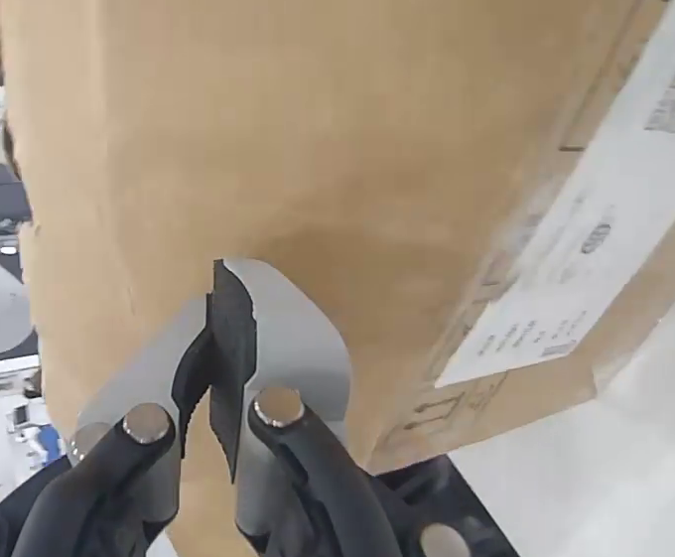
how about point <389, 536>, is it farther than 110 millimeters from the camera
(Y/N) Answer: N
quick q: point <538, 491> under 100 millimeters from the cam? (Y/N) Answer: N
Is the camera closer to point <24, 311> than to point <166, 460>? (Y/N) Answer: N
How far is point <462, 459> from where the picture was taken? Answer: Close to 353 millimeters.
